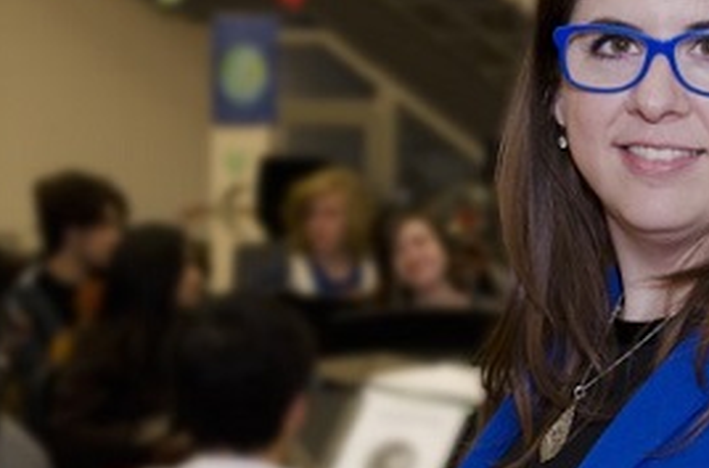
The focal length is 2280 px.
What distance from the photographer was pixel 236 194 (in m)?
11.1

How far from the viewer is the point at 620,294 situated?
6.12 ft

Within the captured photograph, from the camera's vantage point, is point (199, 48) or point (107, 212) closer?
point (107, 212)

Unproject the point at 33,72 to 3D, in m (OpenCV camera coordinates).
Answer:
(-2.08, -1.04, 14.82)

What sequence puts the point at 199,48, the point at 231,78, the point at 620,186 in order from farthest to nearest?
the point at 199,48, the point at 231,78, the point at 620,186

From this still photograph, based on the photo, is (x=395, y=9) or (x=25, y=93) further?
(x=25, y=93)

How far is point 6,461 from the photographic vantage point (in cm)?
447

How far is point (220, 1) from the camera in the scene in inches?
522

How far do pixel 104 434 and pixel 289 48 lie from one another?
825 centimetres

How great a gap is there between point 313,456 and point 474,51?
8.10 m

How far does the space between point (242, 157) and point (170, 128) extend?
3.41m

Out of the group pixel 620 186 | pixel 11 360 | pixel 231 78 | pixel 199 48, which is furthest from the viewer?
pixel 199 48

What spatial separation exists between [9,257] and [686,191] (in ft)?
31.9

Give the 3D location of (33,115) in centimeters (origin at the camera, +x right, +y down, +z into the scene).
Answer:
(-208, -77, 1481)

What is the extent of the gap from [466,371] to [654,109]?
10.2 ft

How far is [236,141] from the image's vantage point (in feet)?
35.9

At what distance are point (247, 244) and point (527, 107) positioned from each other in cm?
891

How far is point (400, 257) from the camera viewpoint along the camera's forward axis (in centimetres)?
710

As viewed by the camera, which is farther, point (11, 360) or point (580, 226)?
point (11, 360)

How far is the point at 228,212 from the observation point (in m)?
11.3

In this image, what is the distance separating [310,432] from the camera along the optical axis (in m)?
4.84

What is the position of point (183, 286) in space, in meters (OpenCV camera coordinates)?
(-0.49, 0.15, 6.55)

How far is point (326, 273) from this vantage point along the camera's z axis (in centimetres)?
769
